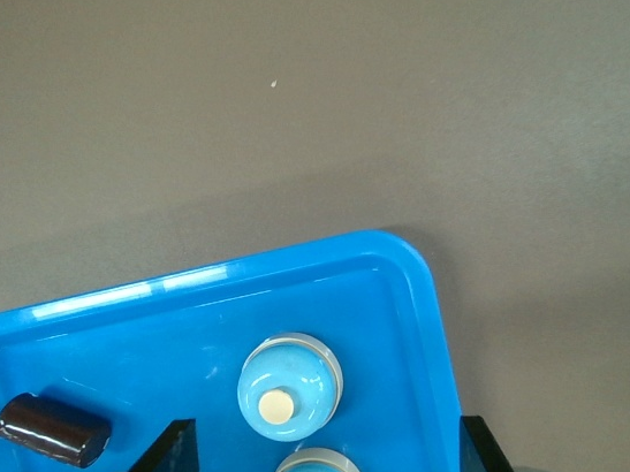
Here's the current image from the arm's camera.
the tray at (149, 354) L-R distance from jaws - 12.8 cm left.
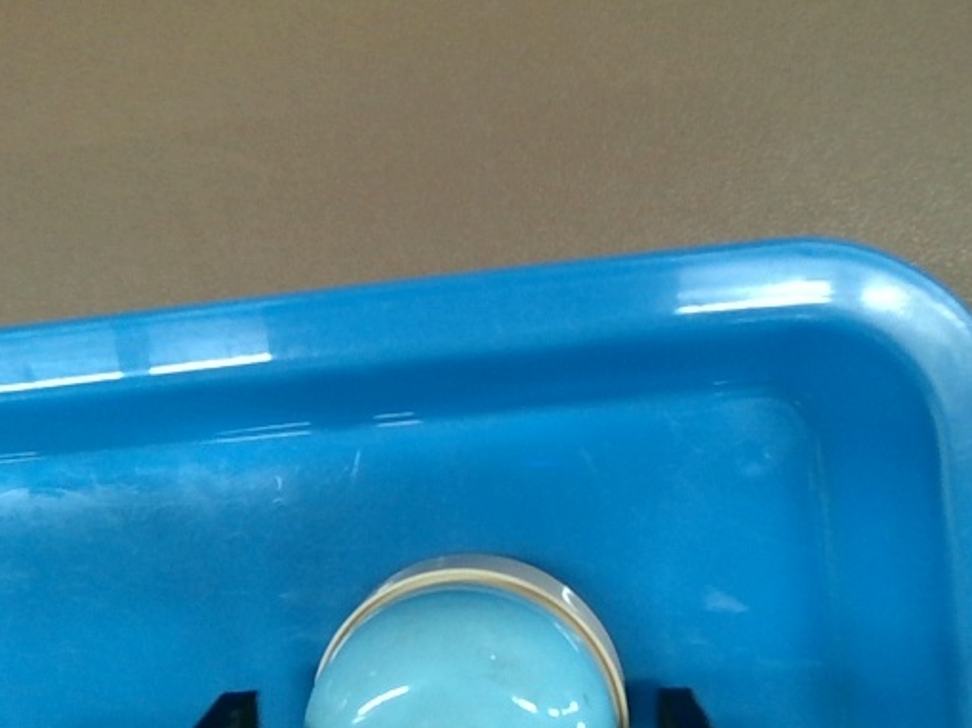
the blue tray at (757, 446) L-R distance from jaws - 6.2 cm right.
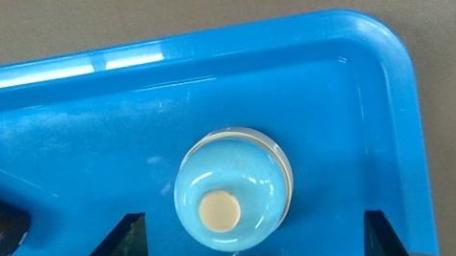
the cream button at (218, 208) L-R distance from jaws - 1.8 cm left.
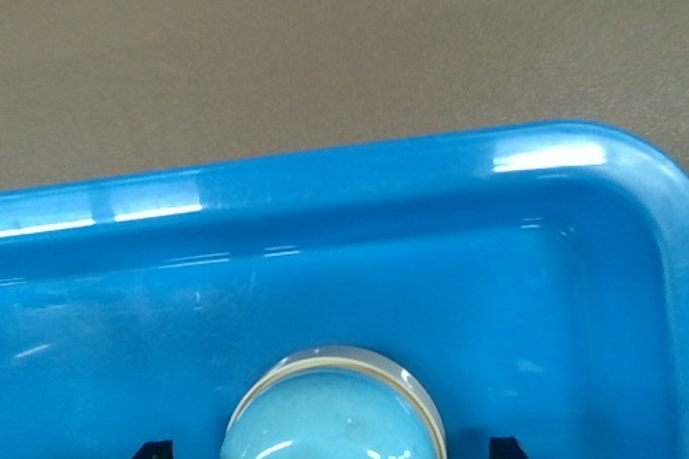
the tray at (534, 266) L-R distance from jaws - 5.8 cm right.
